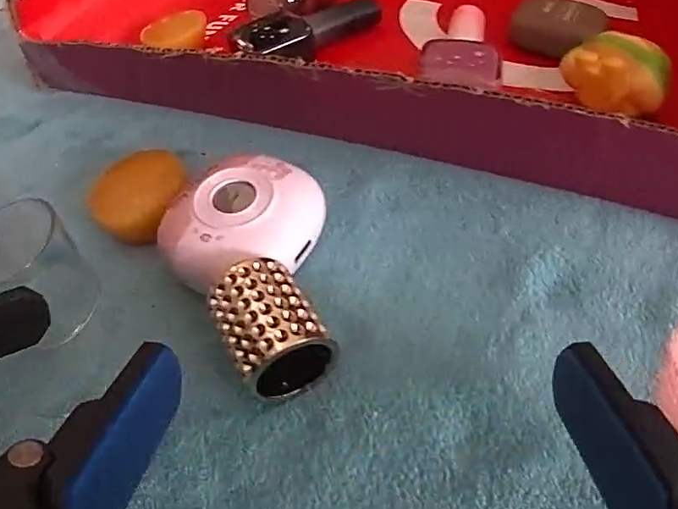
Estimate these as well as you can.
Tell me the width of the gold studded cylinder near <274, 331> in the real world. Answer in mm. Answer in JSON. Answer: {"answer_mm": 23}
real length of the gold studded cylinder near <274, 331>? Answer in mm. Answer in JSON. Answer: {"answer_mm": 37}
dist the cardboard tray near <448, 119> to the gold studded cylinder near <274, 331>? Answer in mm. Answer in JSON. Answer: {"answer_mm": 88}
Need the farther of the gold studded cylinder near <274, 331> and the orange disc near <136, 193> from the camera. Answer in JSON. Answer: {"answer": "orange disc"}
